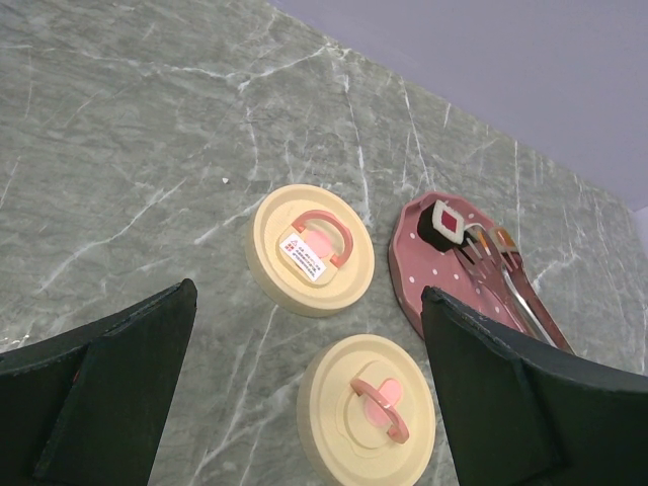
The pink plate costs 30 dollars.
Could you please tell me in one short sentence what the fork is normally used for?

A fork is normally used for picking up and eating food.

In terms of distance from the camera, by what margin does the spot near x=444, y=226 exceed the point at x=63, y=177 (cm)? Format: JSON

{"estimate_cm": 13.4}

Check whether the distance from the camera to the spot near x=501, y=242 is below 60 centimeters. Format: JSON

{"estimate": true}

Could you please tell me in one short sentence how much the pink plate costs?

The pink plate costs 30 dollars.

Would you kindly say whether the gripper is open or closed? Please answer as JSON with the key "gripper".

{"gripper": "open"}

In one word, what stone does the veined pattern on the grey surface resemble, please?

Marble

